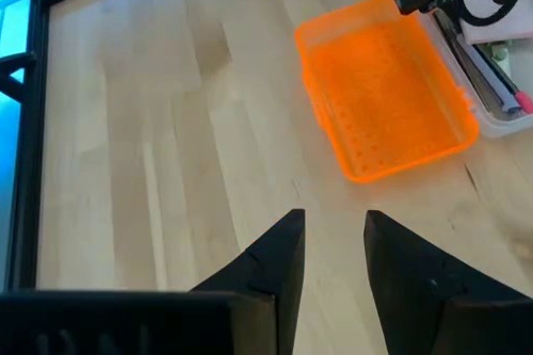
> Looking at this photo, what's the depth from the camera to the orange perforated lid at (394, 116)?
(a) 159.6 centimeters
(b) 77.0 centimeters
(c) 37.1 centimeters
(c)
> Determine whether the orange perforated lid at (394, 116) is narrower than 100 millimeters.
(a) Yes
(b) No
(b)
